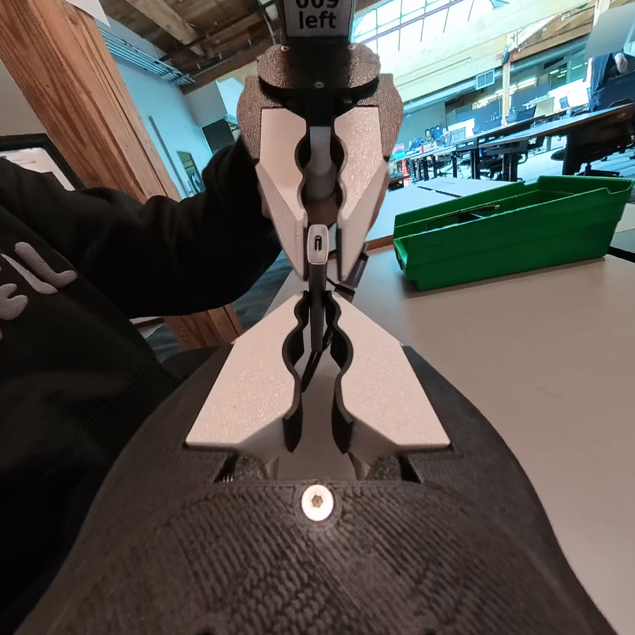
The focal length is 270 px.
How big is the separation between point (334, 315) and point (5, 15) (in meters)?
1.050

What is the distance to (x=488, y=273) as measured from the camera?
42.7 cm

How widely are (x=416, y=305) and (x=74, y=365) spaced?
44.6 centimetres

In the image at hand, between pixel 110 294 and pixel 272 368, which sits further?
pixel 110 294

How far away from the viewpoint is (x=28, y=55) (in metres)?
0.607

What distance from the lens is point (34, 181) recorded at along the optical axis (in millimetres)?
317

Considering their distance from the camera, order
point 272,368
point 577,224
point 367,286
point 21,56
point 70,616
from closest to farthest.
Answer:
point 70,616 → point 272,368 → point 577,224 → point 367,286 → point 21,56

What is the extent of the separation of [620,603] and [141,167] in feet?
3.456

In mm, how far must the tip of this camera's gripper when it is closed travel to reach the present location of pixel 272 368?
76

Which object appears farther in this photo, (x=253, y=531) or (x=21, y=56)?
(x=21, y=56)

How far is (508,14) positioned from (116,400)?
7.513 meters

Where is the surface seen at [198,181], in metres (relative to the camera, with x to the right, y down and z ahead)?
(-2.014, -2.312, 4.526)

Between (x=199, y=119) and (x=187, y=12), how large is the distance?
1.304m

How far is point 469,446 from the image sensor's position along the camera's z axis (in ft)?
0.207

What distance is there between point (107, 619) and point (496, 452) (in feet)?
0.250

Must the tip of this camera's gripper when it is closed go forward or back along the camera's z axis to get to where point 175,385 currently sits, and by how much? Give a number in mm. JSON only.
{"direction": "forward", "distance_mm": 243}

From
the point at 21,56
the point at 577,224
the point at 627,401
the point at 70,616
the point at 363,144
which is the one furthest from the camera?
the point at 21,56

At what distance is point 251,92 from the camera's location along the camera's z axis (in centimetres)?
15.5

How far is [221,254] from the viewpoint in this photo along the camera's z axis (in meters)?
0.342

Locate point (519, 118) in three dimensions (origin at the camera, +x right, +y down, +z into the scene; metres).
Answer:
(2.776, -2.731, 3.657)

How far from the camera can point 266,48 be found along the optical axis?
4081mm

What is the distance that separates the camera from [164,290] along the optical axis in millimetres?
382

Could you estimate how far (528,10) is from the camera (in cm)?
438.7

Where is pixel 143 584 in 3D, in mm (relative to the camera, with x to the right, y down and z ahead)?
(-26, 40, 40)

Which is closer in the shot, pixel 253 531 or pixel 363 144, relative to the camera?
pixel 253 531

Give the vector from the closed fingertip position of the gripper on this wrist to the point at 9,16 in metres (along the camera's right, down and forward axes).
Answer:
(-0.665, -0.636, 0.423)

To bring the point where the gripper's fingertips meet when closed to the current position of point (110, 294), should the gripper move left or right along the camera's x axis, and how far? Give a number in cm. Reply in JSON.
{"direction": "left", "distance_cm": 28.9}
